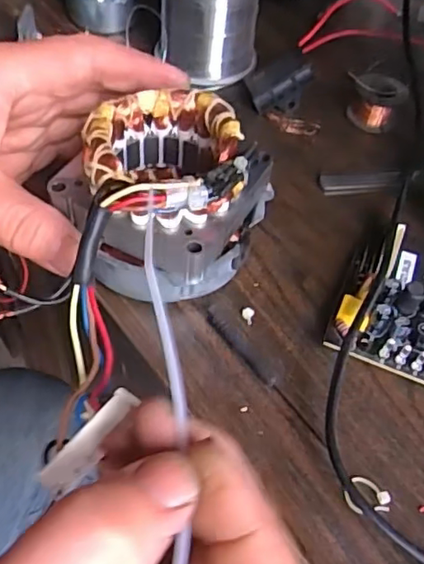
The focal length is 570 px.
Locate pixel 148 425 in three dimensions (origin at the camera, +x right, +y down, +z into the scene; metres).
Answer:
(-0.017, 0.038, 0.146)

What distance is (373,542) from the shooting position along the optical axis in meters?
0.195

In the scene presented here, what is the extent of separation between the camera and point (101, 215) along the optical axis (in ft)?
0.654

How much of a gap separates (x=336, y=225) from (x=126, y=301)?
0.116m

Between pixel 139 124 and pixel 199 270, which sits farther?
pixel 139 124

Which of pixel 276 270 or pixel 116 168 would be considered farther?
pixel 276 270

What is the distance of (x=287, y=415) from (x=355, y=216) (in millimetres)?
121

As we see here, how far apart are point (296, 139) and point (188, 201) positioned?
14.4 cm

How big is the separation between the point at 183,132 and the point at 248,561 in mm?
183

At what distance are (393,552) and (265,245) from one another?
14.7 cm

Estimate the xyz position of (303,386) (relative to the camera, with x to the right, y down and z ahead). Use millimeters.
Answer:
(38, 43, 233)

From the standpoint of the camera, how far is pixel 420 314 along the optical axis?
0.252m

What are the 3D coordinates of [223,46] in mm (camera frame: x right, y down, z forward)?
(7, -133, 341)

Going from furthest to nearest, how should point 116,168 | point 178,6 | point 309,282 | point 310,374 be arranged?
1. point 178,6
2. point 309,282
3. point 310,374
4. point 116,168

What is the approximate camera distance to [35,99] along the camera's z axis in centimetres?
23.6

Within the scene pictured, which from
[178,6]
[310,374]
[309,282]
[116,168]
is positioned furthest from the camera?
[178,6]

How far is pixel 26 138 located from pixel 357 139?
0.184 meters

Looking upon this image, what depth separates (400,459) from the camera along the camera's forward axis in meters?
0.215

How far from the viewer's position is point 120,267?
0.229 metres

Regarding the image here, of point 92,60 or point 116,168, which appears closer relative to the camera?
point 116,168

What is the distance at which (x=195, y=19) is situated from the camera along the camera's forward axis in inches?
13.03

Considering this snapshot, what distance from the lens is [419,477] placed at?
0.694 ft

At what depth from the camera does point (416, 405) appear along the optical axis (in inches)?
9.10
